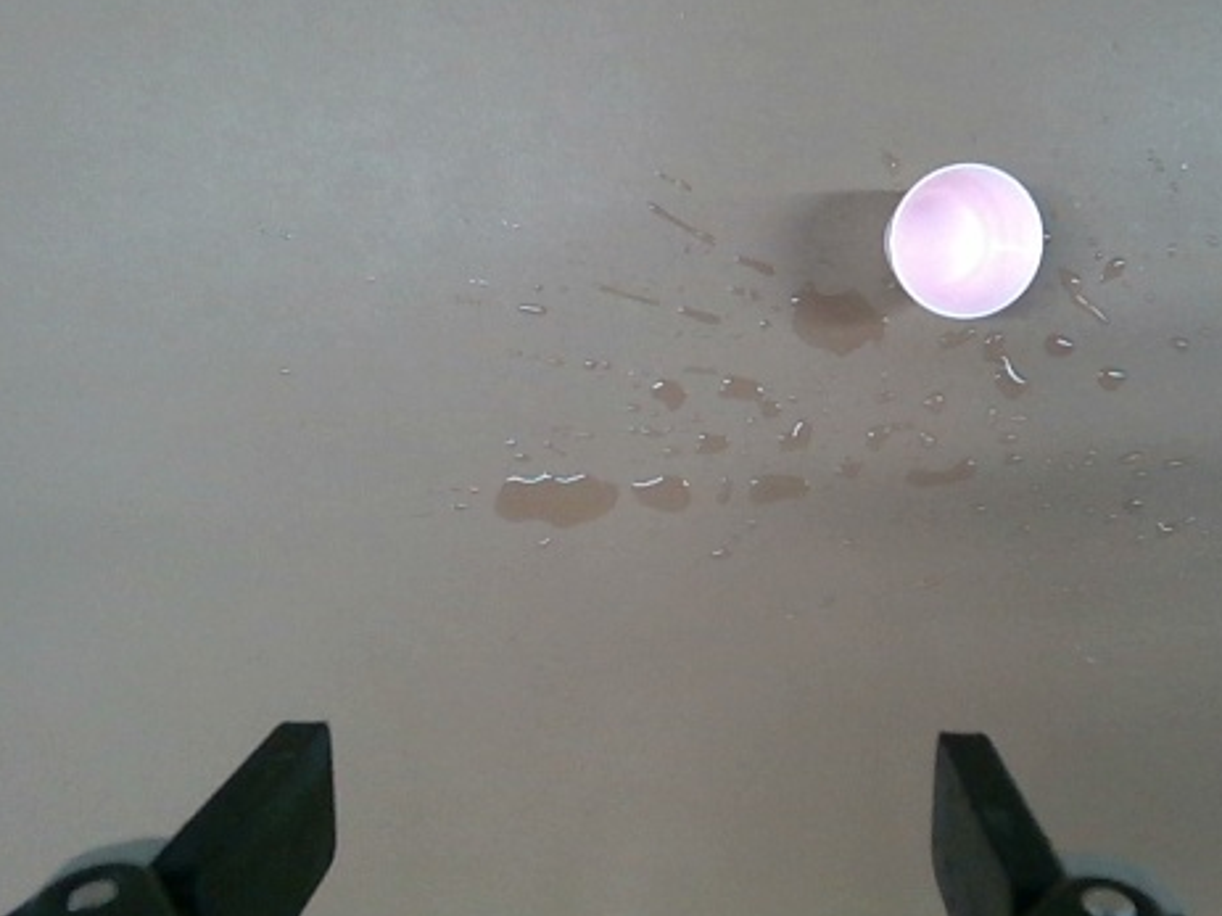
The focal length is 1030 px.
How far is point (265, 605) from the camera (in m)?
0.643
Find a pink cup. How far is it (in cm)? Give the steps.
Location: (964, 233)
Edges: (911, 296), (1021, 186)
Size in the image = √((1021 - 911)² + (296 - 186)²) = 156 px
Physical size ≈ 8.2 cm
Depth = focal length · physical size / size in the image = 1030 · 8.2 / 156 = 54.1 cm
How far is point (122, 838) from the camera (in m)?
0.672
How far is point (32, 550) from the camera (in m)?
0.640
